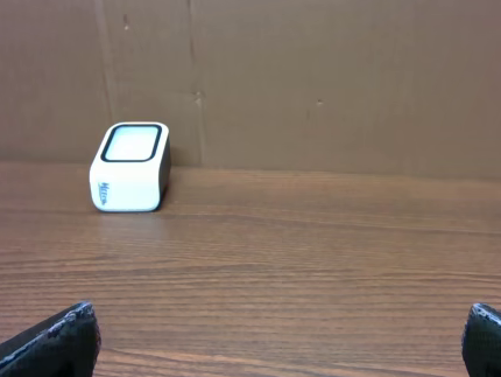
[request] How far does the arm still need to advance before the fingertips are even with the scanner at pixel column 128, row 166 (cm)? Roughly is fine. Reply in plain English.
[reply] The axial distance from the jaws to the scanner at pixel column 128, row 166 is 38 centimeters.
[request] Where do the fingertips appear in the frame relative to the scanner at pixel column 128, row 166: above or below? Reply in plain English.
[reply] The fingertips appear below the scanner at pixel column 128, row 166 in the frame.
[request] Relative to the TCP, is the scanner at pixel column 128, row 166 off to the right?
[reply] Nope.
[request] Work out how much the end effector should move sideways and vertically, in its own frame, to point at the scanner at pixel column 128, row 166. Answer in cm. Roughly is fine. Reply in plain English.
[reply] The in-plane displacement from the gripper axis to the scanner at pixel column 128, row 166 amounts to 20 centimeters to the left and 11 centimeters down.
